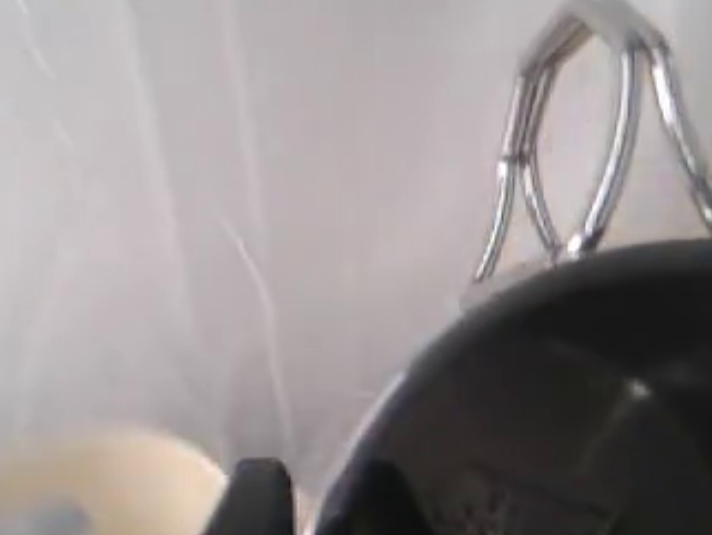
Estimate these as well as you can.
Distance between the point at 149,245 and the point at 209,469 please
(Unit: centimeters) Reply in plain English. The segment joining the point at 149,245 and the point at 209,469 has a length of 17.1 centimeters.
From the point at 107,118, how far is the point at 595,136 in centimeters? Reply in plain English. The segment joining the point at 107,118 and the point at 595,136 has a length of 24.5 centimeters.
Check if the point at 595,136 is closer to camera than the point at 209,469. no
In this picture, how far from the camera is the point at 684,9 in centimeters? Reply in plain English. The distance between the camera and the point at 684,9 comes out to 53.6 centimeters.
